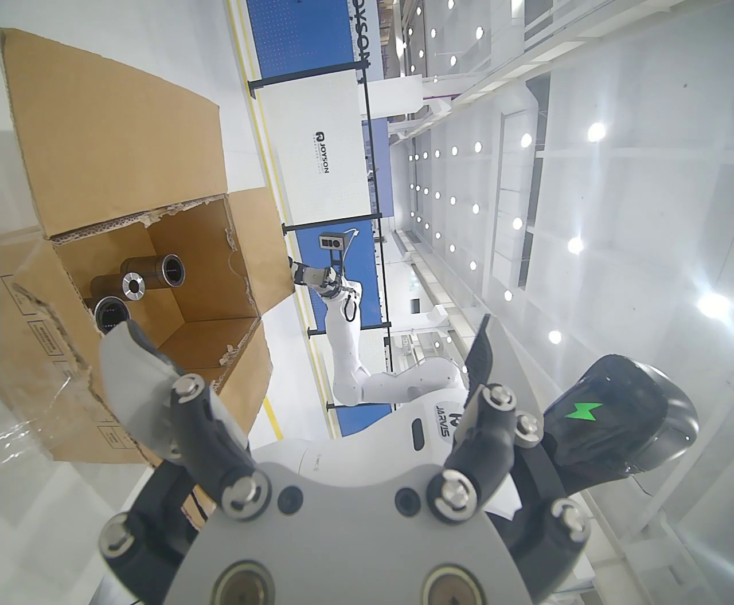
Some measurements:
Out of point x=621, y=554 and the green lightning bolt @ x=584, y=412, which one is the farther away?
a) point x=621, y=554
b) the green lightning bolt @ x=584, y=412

a) point x=621, y=554

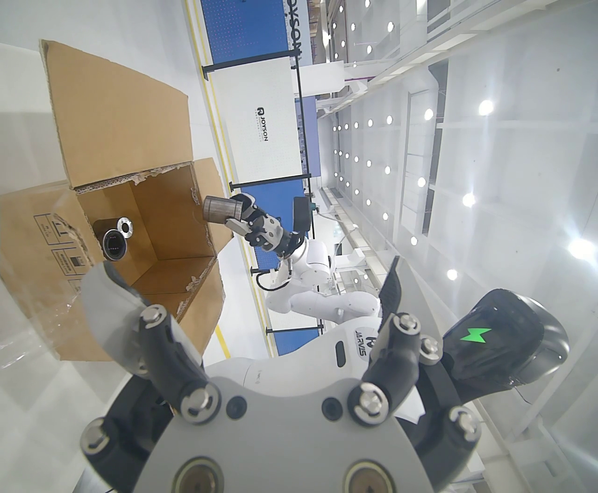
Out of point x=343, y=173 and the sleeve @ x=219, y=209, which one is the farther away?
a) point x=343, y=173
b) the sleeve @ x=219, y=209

a) point x=343, y=173

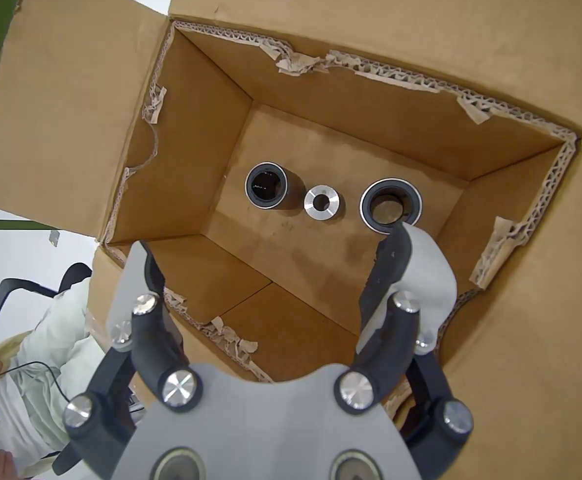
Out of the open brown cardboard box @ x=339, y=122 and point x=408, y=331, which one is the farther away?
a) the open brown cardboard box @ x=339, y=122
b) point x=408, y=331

a) the open brown cardboard box @ x=339, y=122

